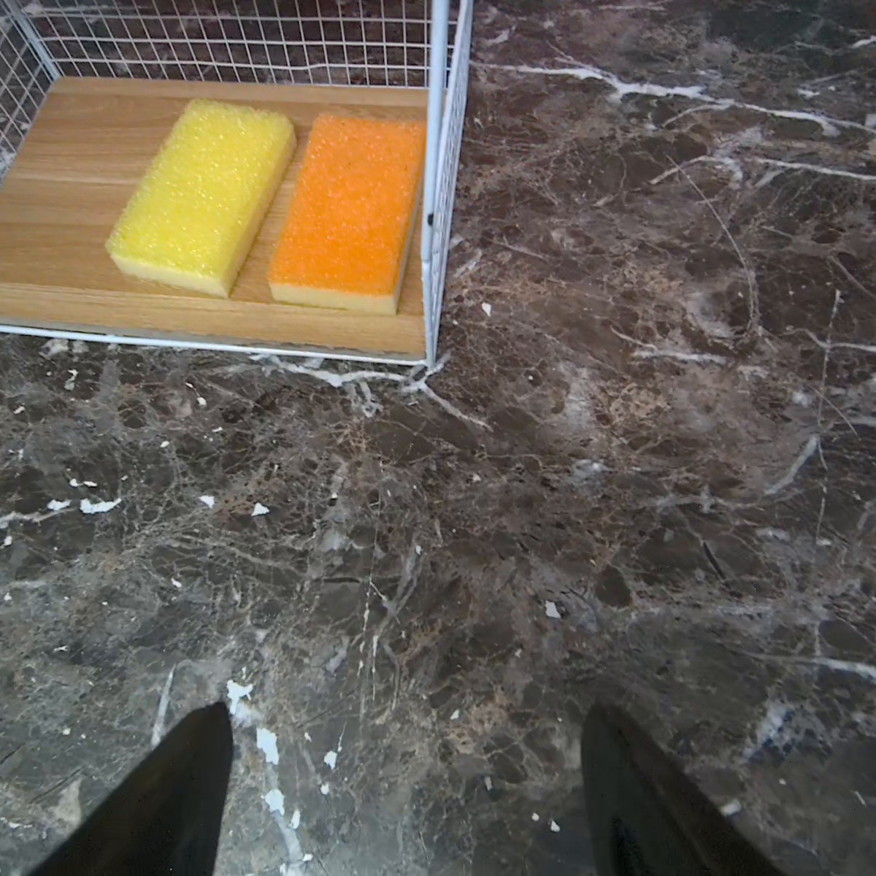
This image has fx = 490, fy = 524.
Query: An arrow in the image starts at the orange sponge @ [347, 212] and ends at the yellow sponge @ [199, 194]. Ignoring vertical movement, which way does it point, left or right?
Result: left
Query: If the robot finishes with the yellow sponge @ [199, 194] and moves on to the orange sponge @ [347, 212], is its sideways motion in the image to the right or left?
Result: right
